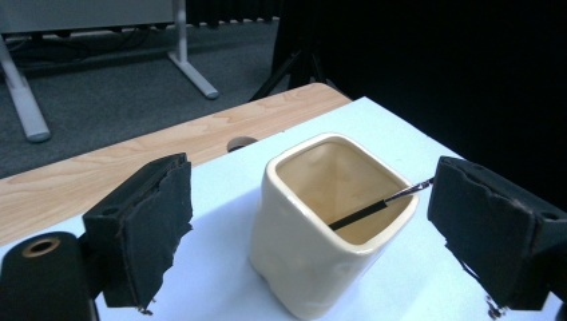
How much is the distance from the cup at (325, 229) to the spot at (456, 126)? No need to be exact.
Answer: around 0.81 m
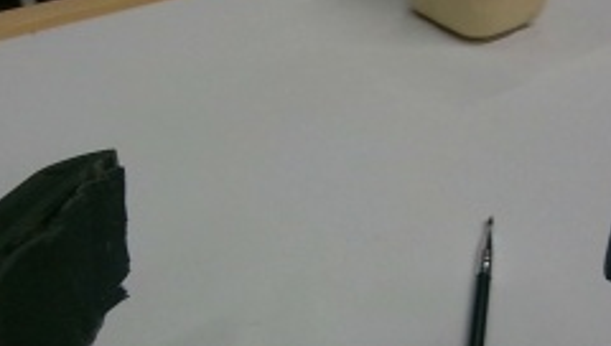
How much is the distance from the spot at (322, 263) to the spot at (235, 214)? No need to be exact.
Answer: around 0.05 m
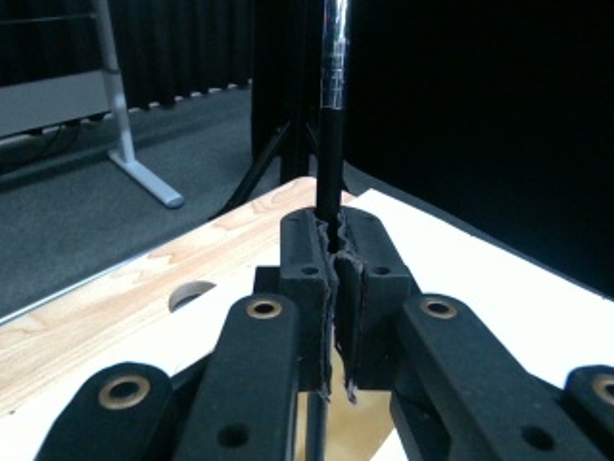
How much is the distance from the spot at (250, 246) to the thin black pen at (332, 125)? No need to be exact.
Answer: around 0.34 m
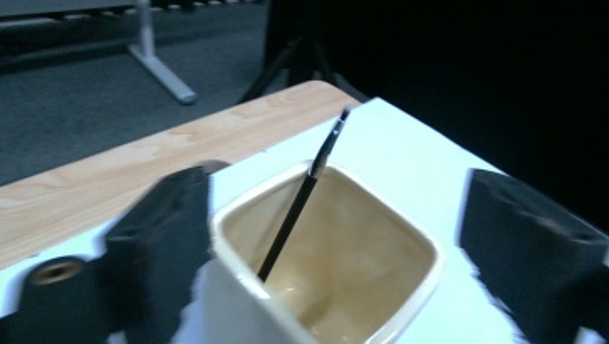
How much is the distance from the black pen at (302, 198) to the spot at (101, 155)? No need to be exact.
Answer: around 0.25 m
